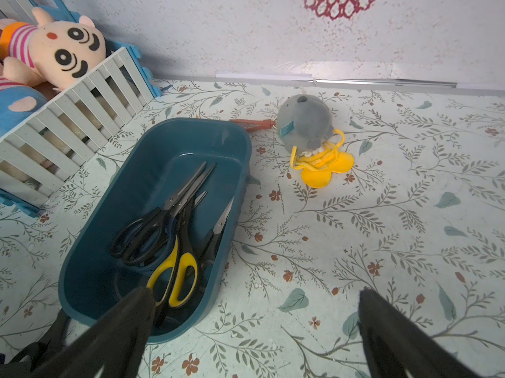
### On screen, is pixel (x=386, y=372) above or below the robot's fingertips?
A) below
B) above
A

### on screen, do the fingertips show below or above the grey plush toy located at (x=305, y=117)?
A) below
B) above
A

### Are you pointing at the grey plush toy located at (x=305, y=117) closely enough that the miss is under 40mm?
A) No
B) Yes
A

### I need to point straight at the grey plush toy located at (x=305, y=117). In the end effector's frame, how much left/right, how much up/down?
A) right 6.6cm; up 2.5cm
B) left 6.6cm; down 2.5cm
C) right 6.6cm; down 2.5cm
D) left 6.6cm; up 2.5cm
A

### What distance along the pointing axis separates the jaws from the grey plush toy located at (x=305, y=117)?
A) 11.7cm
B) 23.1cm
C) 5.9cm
B

